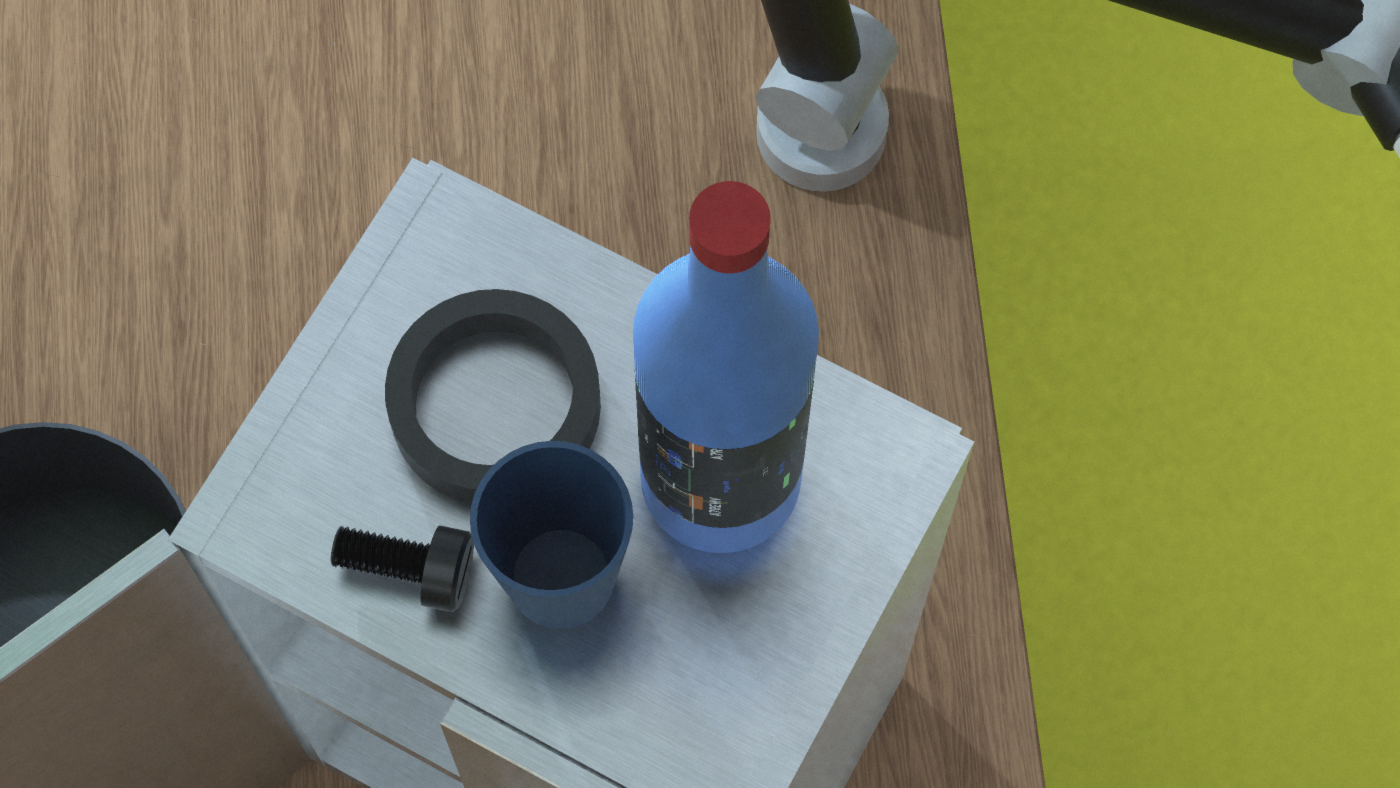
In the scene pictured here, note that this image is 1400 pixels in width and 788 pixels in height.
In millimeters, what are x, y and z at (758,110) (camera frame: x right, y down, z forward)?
(40, -192, 1807)

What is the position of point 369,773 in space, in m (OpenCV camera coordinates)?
(-0.206, 0.236, 1.665)

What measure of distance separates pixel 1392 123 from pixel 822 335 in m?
0.391

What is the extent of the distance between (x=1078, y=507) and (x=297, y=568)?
1.502 m

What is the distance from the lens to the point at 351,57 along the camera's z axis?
185.5cm

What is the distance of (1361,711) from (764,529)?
148.7 centimetres

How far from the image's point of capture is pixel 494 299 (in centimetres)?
127.1

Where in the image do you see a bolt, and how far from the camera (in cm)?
(412, 561), 122.5 cm

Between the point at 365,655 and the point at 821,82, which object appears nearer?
the point at 365,655

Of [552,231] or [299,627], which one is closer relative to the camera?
[552,231]

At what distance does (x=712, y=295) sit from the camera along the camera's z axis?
3.338ft

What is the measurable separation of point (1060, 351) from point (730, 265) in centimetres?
174.8

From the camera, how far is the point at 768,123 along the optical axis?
5.905 feet

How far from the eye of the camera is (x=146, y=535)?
1.731 metres

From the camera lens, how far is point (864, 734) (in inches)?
63.14

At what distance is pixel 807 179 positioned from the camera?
1.802 metres

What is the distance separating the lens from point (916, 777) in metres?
1.682
